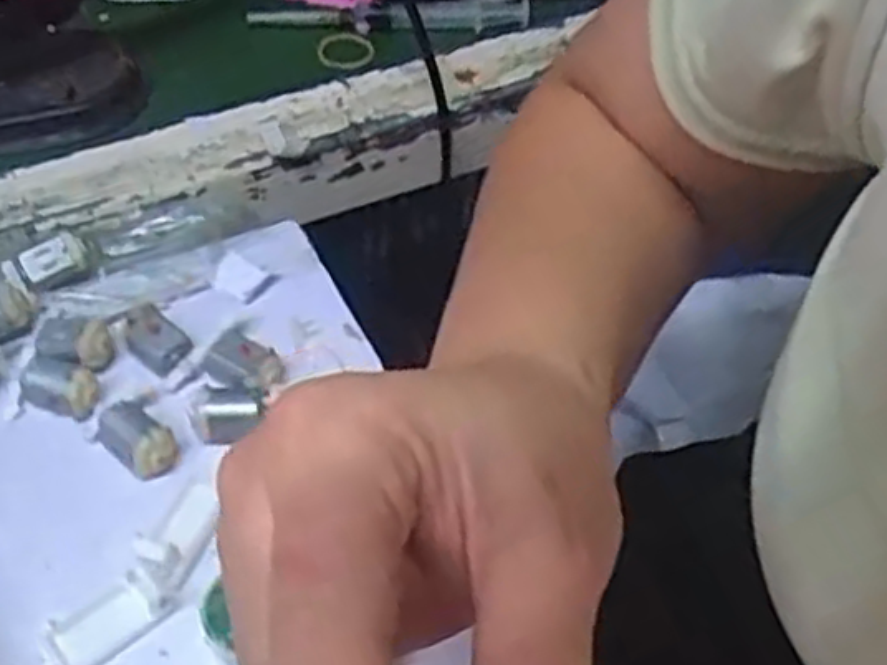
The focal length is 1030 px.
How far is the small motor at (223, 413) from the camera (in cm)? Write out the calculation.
Endpoints: (191, 414), (263, 414)
Physical size ≈ 2.7 cm
Size in the image = 263 − 191 = 72 px
Depth = focal length × physical size ÷ size in the image = 1030 × 2.7 ÷ 72 = 38.6 cm
